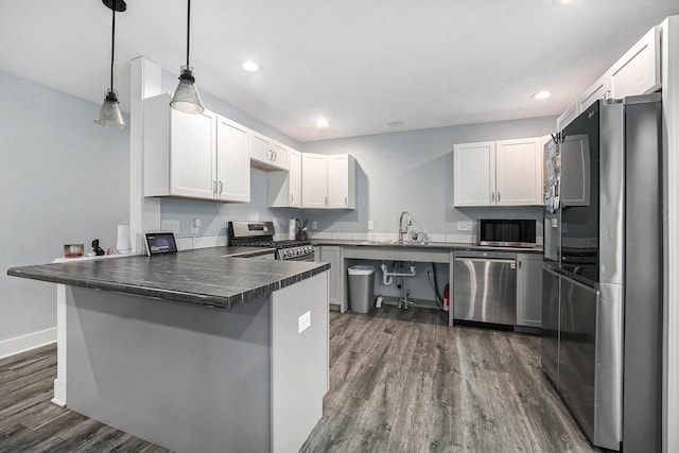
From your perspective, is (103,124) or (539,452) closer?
(539,452)

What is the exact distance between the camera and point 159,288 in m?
1.13

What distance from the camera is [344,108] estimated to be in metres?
3.51

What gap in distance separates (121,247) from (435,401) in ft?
8.45

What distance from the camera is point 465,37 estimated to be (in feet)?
7.06

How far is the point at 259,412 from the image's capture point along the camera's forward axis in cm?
130

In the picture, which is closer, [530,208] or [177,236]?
[177,236]

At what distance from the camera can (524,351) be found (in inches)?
107

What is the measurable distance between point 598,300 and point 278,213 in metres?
3.72

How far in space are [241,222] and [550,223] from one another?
3.09m

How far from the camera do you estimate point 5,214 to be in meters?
2.64

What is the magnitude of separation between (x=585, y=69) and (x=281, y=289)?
10.4ft

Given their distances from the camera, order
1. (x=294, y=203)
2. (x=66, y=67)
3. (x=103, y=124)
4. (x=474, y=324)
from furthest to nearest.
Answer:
1. (x=294, y=203)
2. (x=474, y=324)
3. (x=66, y=67)
4. (x=103, y=124)

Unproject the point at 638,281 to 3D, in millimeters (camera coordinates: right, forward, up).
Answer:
(1427, 1417, -264)

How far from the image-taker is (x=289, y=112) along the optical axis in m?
3.64

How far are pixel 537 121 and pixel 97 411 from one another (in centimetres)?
503

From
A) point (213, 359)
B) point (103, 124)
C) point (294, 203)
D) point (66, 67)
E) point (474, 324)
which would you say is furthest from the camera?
point (294, 203)

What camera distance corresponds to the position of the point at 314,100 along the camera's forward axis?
3.27 m

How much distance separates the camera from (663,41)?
1402 millimetres

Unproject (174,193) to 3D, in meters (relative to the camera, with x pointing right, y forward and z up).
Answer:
(-1.30, 2.34, 0.26)

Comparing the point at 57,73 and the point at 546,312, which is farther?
the point at 57,73

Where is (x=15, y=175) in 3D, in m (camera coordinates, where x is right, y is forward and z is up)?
(-2.93, 2.68, 0.46)

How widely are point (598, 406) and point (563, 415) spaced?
0.38 m
